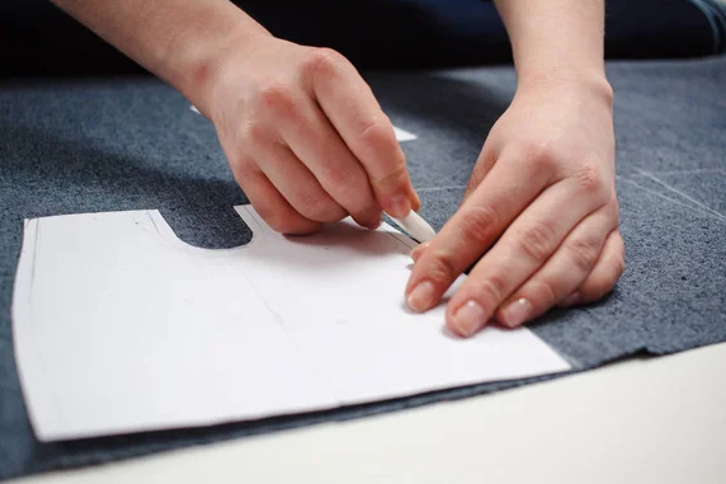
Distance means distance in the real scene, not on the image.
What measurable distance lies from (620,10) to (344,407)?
1.29 metres

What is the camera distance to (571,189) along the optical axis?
47cm

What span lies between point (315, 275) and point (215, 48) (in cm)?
22

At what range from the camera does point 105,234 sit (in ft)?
1.63

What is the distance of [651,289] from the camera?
50 cm

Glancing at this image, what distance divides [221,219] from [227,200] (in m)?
0.05

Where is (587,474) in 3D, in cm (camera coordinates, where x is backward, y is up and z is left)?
(-33, -12, -12)

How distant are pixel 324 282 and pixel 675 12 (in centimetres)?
127

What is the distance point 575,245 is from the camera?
46 cm

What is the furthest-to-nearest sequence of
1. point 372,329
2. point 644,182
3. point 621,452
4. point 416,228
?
point 644,182
point 416,228
point 372,329
point 621,452

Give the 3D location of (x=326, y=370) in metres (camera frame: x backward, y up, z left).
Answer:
(-0.38, -0.07, 0.02)

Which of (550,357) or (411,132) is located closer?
(550,357)

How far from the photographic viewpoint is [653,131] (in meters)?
0.94

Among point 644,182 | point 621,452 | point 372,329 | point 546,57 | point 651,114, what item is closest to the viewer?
point 621,452

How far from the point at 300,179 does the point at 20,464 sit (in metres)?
0.27

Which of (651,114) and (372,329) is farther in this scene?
(651,114)

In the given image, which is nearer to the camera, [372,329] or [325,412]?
[325,412]

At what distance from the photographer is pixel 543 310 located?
442 millimetres

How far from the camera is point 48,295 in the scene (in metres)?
0.41

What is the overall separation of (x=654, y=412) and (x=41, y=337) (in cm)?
36

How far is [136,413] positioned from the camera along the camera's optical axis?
1.06 feet

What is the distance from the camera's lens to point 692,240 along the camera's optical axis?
1.93 feet

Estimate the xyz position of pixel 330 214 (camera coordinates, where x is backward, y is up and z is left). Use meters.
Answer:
(-0.51, 0.02, 0.03)
